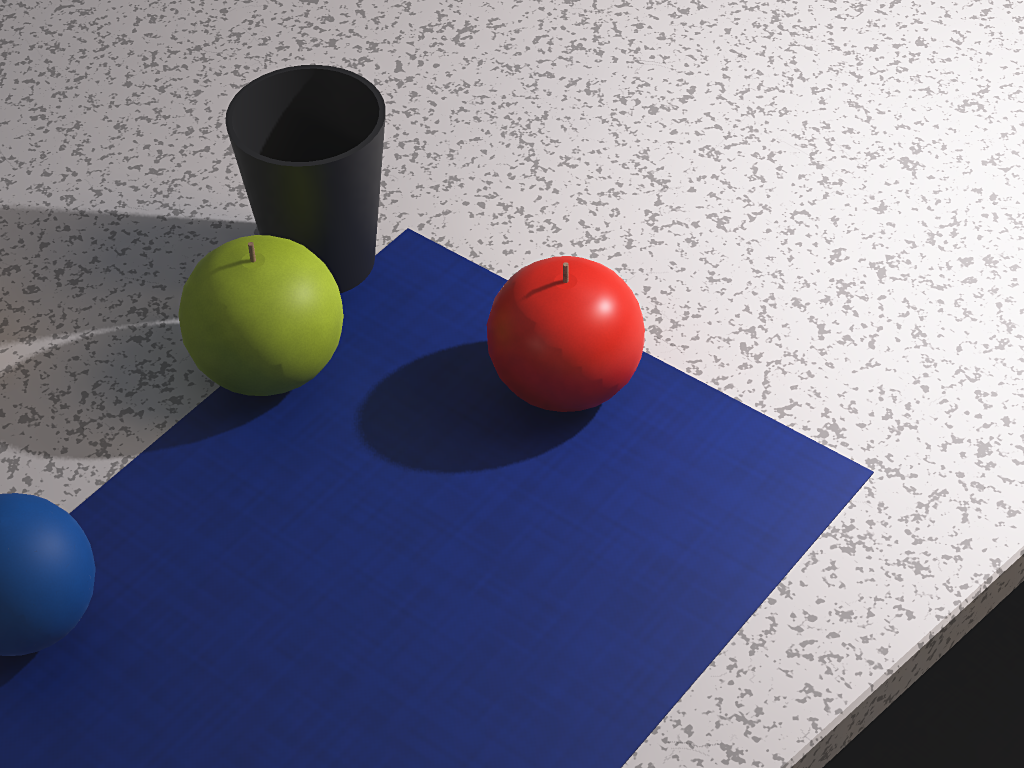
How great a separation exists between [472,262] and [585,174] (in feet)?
0.290

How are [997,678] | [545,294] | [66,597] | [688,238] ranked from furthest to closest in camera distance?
[997,678] > [688,238] > [545,294] > [66,597]

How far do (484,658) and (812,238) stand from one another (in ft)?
0.994

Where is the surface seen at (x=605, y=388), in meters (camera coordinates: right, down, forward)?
(0.042, 0.002, 0.913)

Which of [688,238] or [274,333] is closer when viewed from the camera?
[274,333]

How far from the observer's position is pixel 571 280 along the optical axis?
35.75 inches

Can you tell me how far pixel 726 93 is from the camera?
110.4cm

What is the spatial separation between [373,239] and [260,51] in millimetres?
196

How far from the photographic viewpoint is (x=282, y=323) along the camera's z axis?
90.7cm

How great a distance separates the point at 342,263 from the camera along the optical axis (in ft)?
3.227

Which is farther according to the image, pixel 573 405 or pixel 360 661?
pixel 573 405

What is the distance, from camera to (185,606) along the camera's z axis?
870 millimetres

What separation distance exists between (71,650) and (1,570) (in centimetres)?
6.3

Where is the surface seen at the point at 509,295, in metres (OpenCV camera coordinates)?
(-0.001, -0.040, 0.914)

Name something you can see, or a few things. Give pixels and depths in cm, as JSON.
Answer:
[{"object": "cup", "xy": [319, 190], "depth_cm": 93.8}]

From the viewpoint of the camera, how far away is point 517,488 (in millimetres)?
912

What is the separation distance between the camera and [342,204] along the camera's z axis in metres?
0.951

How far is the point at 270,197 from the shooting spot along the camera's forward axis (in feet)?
3.108
